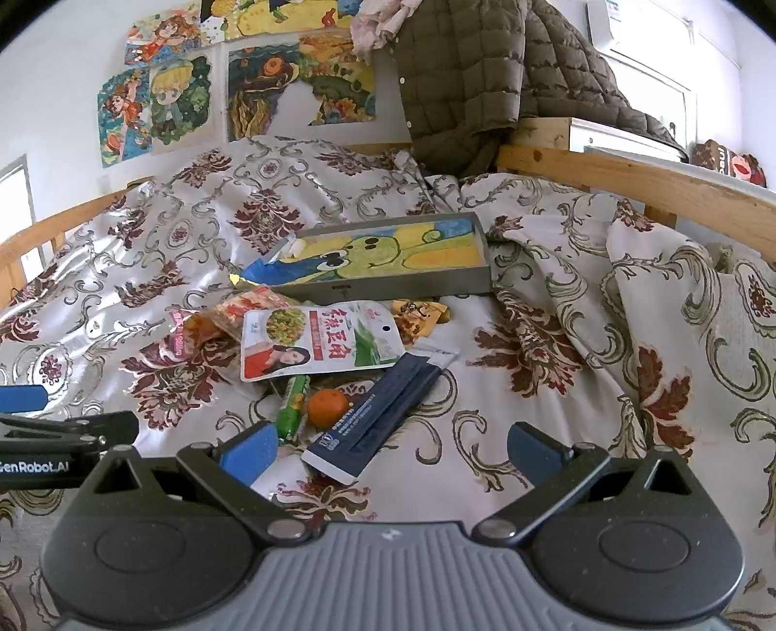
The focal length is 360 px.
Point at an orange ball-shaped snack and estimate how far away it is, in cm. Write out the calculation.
Location: (327, 406)
Opposite edges: (310, 422), (340, 392)
Span in the image = sqrt((340 - 310)^2 + (422 - 392)^2) = 42 px
True span: about 3.5 cm
Distance = focal length * true span / span in the image = 360 * 3.5 / 42 = 30.0 cm
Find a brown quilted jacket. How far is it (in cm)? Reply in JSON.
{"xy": [478, 64], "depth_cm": 63.5}
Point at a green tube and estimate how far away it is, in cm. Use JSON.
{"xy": [286, 423], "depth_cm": 27.5}
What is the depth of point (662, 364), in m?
0.228
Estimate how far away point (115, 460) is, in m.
0.063
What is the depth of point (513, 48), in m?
0.585
